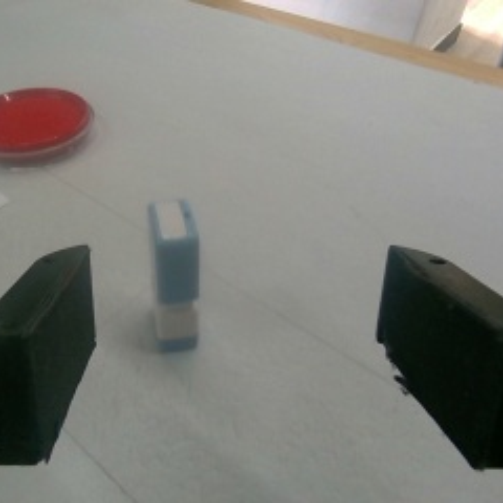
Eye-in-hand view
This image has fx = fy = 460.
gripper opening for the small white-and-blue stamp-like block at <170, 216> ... 1.5 cm
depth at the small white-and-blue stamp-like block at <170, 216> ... 15.1 cm
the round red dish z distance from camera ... 28.7 cm
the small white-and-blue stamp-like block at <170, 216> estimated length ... 3.5 cm
